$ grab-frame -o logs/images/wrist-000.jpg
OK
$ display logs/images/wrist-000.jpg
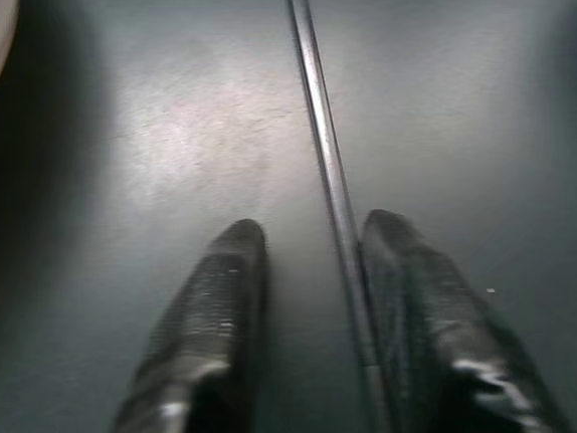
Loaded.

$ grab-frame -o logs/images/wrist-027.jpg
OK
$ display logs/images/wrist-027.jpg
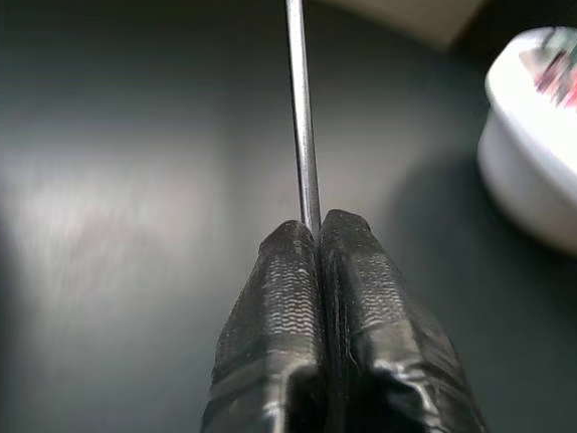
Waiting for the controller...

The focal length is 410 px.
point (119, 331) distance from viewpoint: 12.8 cm
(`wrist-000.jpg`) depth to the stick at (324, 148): 12.0 cm
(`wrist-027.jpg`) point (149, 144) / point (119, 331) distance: 7.9 cm
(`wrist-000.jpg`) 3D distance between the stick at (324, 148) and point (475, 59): 6.2 cm
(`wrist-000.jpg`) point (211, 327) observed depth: 6.2 cm
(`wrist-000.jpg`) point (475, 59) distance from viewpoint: 13.4 cm
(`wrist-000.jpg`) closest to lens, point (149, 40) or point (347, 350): point (347, 350)
